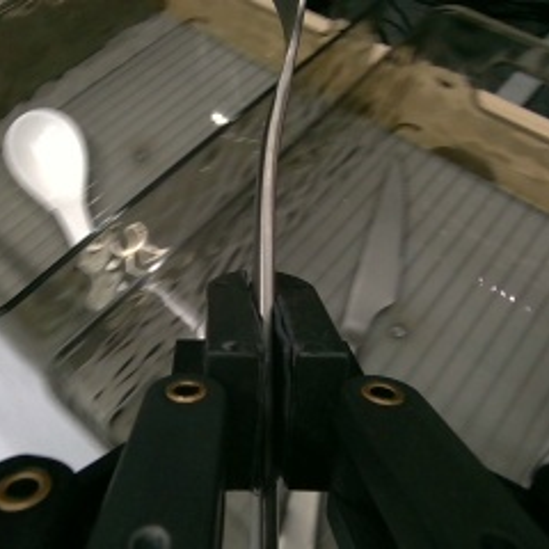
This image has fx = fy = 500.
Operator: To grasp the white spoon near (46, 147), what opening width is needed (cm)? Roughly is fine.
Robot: 4 cm
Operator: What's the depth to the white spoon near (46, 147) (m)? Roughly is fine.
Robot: 0.29 m
